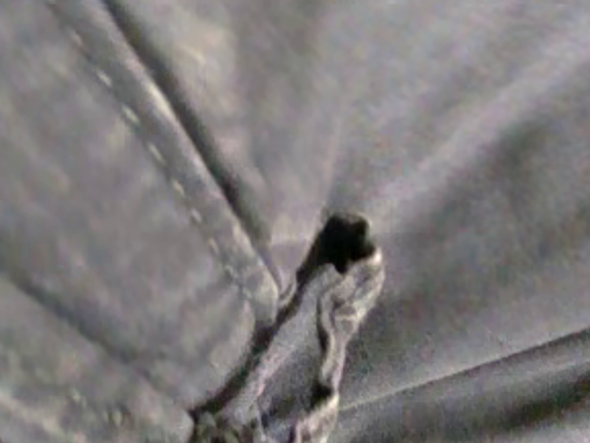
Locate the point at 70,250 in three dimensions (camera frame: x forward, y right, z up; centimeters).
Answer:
(11.2, -3.9, -0.5)

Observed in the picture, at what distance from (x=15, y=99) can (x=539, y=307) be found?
0.11m

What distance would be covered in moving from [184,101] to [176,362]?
48 millimetres

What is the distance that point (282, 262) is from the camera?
124mm

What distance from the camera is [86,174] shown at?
0.362ft

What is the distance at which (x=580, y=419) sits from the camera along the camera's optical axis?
163 mm

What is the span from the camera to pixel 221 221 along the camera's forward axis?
0.12m

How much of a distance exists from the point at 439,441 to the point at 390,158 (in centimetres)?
6.5

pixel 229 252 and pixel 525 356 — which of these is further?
pixel 525 356

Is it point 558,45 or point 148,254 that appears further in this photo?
point 558,45

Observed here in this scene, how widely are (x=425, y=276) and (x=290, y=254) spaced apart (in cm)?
3.0

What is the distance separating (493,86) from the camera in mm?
133

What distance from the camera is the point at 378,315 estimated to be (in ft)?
0.44

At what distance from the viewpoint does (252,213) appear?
0.392ft

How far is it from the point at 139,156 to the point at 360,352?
5.8 centimetres

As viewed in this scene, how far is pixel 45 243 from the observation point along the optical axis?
0.11 m

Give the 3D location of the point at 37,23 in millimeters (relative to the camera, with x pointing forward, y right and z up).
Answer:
(104, -42, 32)

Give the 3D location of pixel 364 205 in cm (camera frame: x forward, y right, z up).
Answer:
(13.0, 1.3, 0.3)

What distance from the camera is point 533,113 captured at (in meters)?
0.14

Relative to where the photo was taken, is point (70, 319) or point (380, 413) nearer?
point (70, 319)
